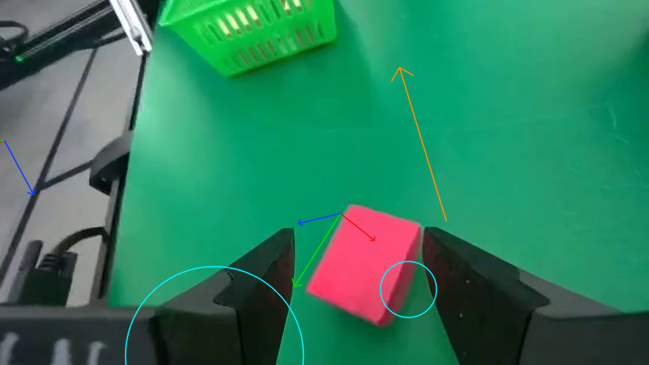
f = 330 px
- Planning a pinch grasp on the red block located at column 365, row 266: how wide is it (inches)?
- About 1.3 inches across.
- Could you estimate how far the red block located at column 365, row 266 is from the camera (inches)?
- The camera is 4.6 inches from the red block located at column 365, row 266.
